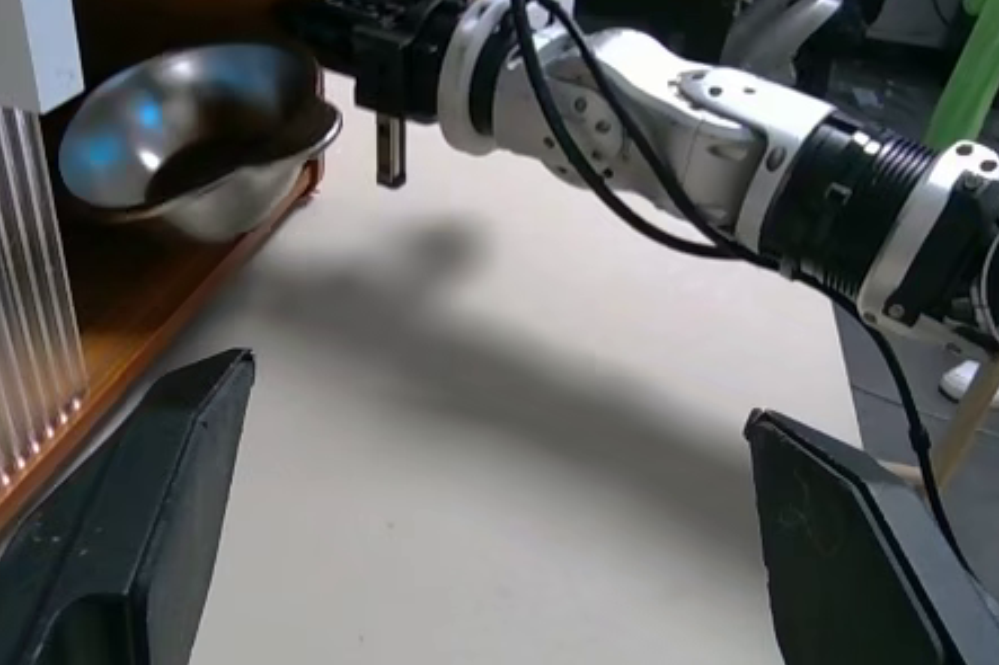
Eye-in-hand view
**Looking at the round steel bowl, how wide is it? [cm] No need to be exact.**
About 11 cm

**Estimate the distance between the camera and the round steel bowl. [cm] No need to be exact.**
About 40 cm

